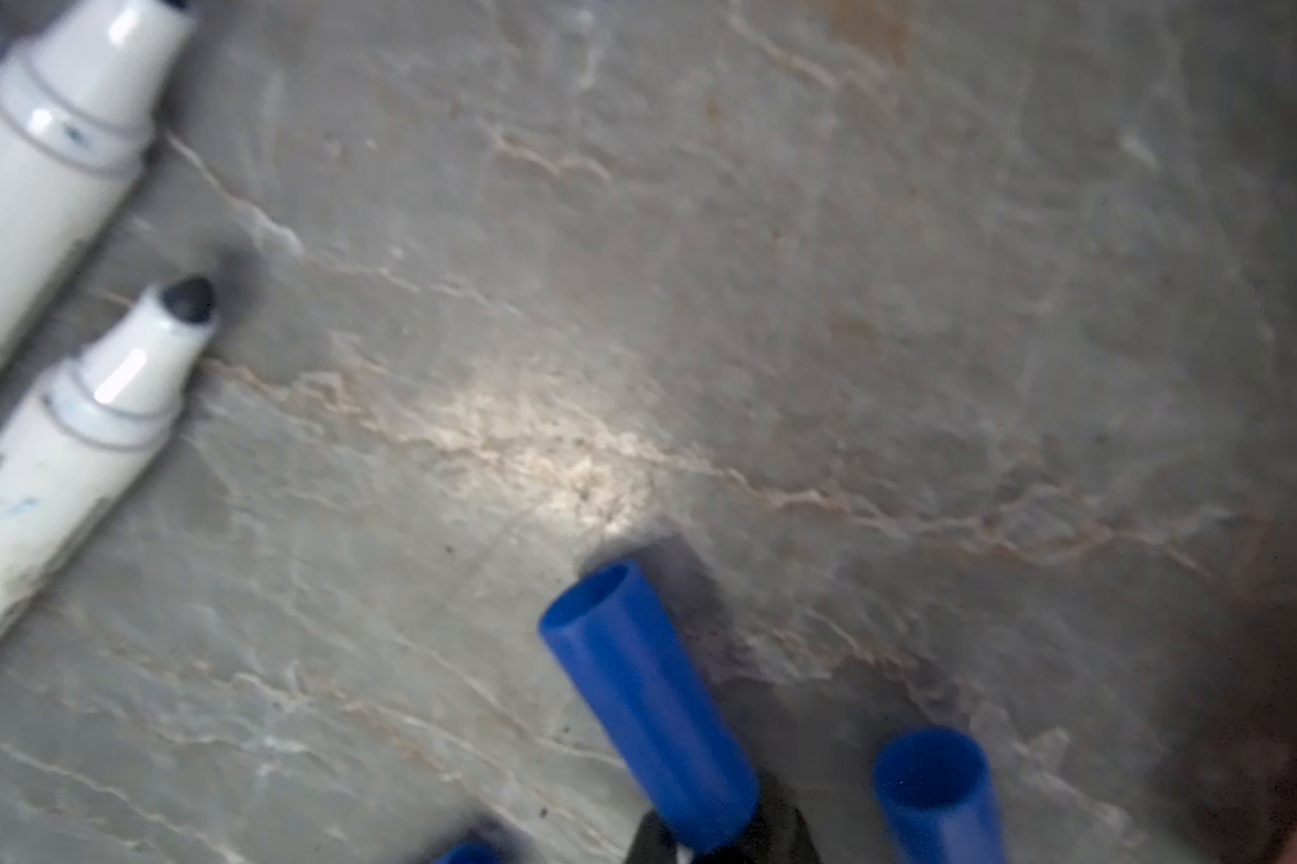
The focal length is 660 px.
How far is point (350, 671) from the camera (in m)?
0.099
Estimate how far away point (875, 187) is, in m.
0.067
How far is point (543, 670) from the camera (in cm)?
9.3
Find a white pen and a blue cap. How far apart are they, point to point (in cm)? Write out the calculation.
White pen: pixel (96, 418), depth ≈ 7.7 cm
Blue cap: pixel (609, 634), depth ≈ 7.5 cm
Offset in the image plane ≈ 6.5 cm
Depth offset = 7.7 - 7.5 = 0.2 cm
Distance = √(offset in the image plane² + depth offset²) = √(6.5² + 0.2²) = 6.5 cm
